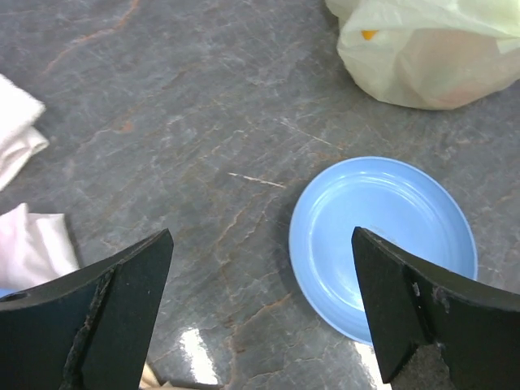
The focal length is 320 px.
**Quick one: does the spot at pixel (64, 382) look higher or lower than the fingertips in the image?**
lower

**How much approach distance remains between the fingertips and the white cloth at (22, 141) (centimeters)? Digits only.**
17.6

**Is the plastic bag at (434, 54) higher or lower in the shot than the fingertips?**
higher

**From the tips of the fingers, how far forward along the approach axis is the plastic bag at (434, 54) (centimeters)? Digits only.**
23.2

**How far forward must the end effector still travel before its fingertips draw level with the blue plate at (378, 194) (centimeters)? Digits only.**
15.4

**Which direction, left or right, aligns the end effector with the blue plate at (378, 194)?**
right

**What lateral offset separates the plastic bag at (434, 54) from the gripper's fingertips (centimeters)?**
17.4 right

